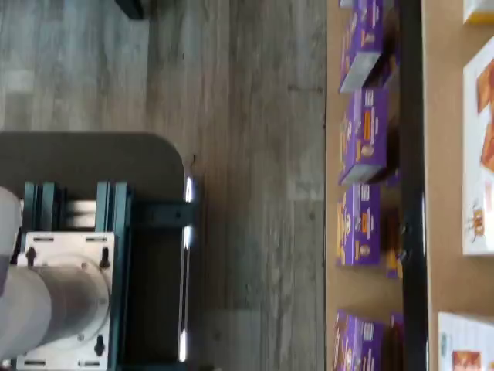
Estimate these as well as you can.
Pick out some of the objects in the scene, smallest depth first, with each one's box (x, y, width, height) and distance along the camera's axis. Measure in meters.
white box: [438, 312, 56, 59]; 0.280 m
purple box: [333, 311, 54, 60]; 0.752 m
purple box: [337, 184, 44, 82]; 0.783 m
purple box: [339, 88, 49, 96]; 0.812 m
purple box: [340, 0, 44, 93]; 0.843 m

